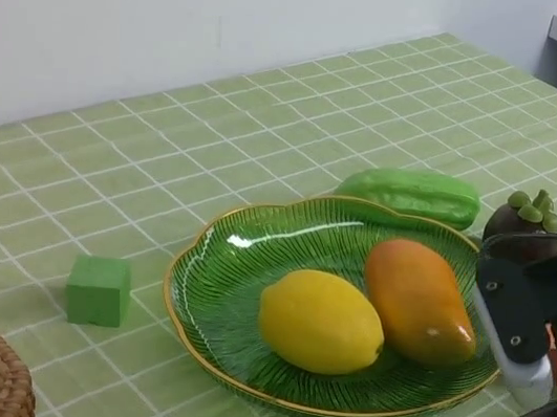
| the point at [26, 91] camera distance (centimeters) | 86.7 |
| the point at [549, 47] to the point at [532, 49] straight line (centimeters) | 4.0 |
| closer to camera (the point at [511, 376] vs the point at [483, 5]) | point at [511, 376] |
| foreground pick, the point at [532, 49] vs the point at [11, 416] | point at [11, 416] |
